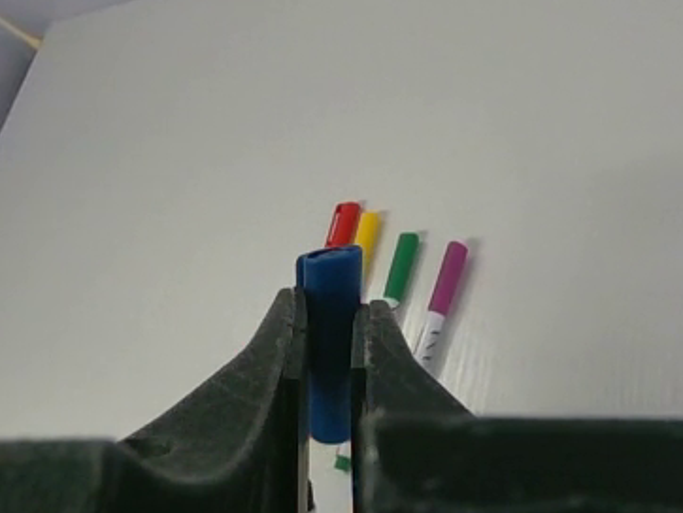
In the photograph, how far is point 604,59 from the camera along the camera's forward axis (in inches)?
16.70

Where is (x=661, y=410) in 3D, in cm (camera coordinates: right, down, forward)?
(14.7, 7.1, 33.7)

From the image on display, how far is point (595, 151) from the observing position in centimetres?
40.5

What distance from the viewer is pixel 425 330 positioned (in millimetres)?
410

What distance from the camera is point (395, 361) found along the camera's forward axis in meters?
0.11

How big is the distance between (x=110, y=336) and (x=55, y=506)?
1.823ft

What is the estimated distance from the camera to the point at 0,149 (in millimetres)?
780

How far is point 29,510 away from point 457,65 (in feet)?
1.57

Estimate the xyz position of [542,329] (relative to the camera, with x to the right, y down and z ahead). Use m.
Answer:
(0.104, 0.037, 0.382)

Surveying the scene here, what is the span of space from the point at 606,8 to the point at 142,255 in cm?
37.9

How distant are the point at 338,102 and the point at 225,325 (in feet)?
0.58

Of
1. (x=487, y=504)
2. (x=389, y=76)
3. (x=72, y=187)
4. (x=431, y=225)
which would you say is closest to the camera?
(x=487, y=504)

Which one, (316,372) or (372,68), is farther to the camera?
(372,68)

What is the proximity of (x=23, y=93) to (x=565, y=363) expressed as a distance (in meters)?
0.67

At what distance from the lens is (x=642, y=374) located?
347 millimetres

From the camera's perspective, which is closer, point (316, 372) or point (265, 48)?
point (316, 372)

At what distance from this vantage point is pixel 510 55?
1.520 ft

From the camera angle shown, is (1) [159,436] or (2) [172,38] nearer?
(1) [159,436]

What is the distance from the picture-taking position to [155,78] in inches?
26.59

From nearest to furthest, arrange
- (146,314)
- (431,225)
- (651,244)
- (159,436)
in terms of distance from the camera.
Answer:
(159,436), (651,244), (431,225), (146,314)

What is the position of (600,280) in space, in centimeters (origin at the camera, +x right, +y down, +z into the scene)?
(13.3, 1.2, 37.5)

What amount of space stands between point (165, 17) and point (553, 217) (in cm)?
46.9

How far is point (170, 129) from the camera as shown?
63.2 centimetres
